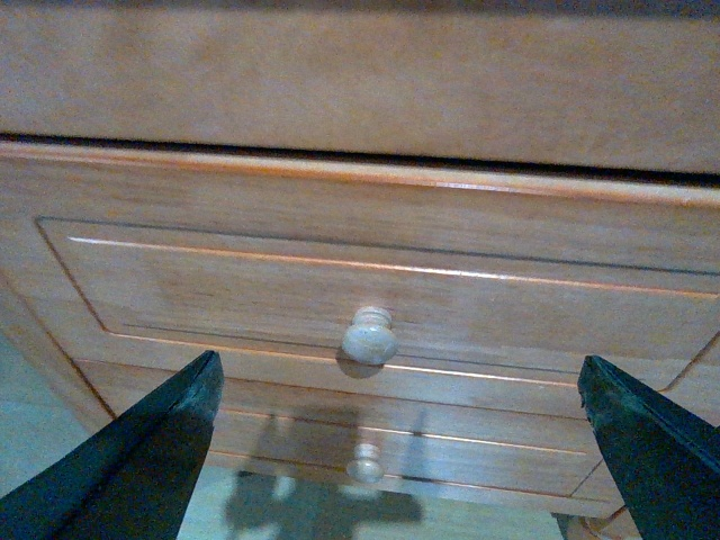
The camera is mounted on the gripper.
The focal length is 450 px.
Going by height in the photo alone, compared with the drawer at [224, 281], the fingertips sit lower.
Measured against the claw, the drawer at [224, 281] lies left.
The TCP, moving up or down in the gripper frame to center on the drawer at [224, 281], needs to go 1.1 in down.
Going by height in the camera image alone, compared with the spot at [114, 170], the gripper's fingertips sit lower.
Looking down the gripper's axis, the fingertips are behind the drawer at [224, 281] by 3.3 in.
